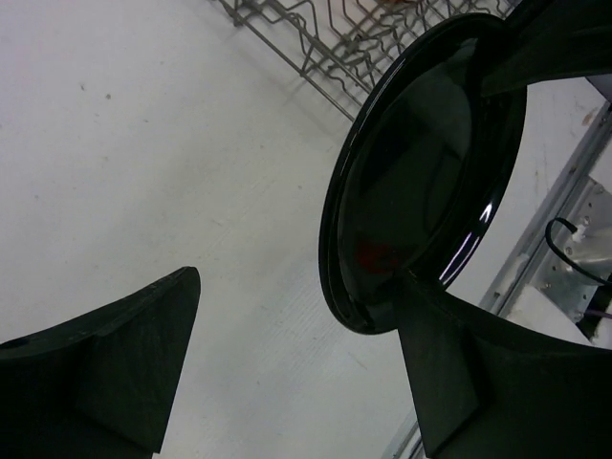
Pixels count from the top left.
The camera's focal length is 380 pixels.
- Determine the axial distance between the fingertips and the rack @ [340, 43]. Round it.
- 0.41 metres more.
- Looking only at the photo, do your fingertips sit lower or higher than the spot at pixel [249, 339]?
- The fingertips are higher in the photo.
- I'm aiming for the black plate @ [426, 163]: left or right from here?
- The black plate @ [426, 163]? right.
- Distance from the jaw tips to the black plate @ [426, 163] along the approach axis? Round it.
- About 0.06 metres, forward only.
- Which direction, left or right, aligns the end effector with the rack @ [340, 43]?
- I'm going with right.
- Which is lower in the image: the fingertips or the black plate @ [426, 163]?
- In the image, the fingertips appear lower than the black plate @ [426, 163].
